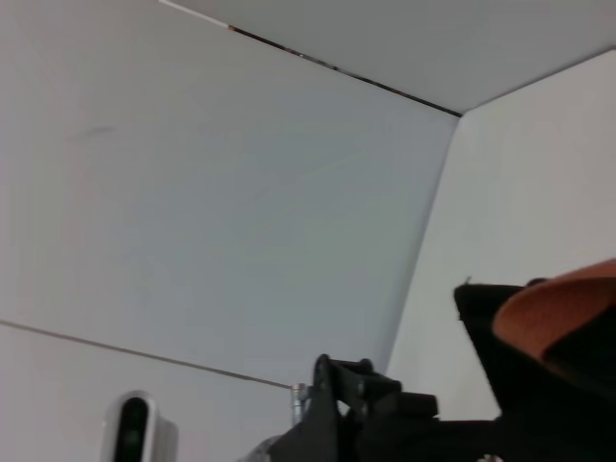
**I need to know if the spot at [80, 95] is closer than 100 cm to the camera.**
Yes.

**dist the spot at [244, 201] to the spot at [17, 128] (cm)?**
~26.7 cm

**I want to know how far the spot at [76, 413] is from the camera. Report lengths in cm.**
68.0 cm, roughly.

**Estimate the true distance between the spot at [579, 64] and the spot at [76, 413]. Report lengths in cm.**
approx 65.4 cm

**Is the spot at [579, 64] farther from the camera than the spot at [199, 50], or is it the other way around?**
Looks like the spot at [199, 50].

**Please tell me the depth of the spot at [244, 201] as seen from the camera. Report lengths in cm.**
Close to 72.8 cm.

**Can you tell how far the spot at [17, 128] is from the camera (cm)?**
Roughly 66.1 cm.

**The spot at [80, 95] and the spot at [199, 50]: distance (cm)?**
About 14.9 cm.

